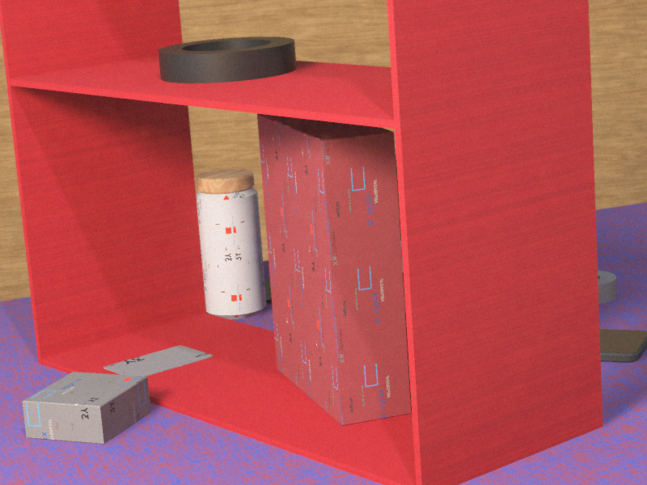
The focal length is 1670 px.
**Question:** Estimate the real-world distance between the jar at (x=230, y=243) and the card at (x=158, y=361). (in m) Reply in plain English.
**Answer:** I'd say 0.17 m.

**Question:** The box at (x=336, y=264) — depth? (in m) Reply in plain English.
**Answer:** The box at (x=336, y=264) sits about 1.28 m away.

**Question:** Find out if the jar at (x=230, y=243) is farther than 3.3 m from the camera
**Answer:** Nope

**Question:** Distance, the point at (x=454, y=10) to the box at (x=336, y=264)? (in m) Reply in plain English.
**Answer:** It's about 0.25 m.

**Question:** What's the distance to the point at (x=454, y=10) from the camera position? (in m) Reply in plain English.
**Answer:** Its depth is about 1.13 m.

